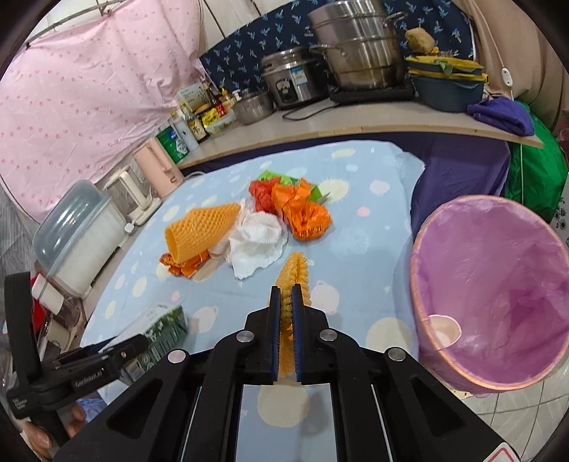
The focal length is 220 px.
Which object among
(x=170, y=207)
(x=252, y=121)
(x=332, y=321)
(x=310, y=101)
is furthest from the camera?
(x=252, y=121)

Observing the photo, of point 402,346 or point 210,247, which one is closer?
point 402,346

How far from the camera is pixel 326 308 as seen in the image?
230mm

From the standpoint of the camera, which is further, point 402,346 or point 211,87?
point 211,87

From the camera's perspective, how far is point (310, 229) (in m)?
0.28

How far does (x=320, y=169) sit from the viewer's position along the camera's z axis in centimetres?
42.0

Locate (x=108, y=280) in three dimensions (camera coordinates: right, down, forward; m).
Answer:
(-0.568, 0.132, 0.528)

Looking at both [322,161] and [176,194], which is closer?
[322,161]

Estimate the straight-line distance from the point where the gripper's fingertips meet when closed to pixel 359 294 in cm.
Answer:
12.9

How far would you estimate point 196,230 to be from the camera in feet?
0.94

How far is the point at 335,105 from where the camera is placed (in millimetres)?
638

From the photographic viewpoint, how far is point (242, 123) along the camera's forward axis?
0.90 metres

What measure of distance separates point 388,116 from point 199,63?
48.54 inches

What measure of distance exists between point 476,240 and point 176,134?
115.4 centimetres

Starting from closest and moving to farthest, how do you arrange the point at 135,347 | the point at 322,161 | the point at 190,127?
the point at 135,347
the point at 322,161
the point at 190,127

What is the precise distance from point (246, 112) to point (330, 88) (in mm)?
390

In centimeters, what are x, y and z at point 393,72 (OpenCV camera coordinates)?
(34.1, -52.7, 48.6)

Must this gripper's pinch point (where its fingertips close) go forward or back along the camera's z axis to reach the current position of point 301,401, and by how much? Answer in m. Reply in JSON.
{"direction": "forward", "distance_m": 0.039}

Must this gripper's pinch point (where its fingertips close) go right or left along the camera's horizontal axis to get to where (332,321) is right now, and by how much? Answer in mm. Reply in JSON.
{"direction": "right", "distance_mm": 48}

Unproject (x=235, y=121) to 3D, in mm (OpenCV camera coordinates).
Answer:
(-246, -577, 956)

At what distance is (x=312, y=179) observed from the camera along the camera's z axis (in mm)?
404

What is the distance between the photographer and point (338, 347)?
0.222 ft

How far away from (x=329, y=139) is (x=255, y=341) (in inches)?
21.37

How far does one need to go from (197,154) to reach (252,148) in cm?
38.2

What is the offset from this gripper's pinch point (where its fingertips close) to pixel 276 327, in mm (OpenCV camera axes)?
(-5, -2, -47)

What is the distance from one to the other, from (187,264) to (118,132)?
3.009 feet

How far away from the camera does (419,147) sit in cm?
48.5
